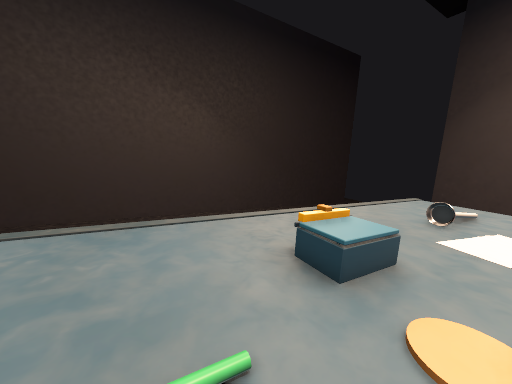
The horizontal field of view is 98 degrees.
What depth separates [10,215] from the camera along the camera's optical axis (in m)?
2.49

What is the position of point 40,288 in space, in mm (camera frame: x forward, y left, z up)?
(241, 232, -104)

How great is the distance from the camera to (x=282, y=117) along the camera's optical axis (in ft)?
13.34

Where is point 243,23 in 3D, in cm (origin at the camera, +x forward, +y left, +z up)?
(343.5, 19.2, 259.1)

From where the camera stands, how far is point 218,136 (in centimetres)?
352.8

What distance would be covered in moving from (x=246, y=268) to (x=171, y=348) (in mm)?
144

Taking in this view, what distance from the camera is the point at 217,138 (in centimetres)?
352.5

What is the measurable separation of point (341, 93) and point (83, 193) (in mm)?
4860

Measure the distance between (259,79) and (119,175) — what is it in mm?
2606

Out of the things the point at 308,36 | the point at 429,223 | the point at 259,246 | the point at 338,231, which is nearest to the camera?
the point at 338,231

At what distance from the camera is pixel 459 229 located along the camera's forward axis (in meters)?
0.57

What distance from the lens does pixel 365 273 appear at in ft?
1.00

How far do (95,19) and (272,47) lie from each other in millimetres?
2463

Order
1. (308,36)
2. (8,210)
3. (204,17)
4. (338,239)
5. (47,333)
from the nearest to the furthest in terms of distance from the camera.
1. (47,333)
2. (338,239)
3. (8,210)
4. (204,17)
5. (308,36)

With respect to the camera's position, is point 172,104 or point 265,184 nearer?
point 172,104

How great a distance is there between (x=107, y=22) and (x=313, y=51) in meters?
3.27

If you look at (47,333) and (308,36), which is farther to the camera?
(308,36)

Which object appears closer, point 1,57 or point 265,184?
point 1,57

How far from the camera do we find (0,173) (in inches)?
94.46

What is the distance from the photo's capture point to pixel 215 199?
12.059 feet

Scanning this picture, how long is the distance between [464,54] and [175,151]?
4.19 m

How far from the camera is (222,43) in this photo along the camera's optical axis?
3.33 m

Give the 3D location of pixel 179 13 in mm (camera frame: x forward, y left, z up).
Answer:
(2988, 1023, 2388)
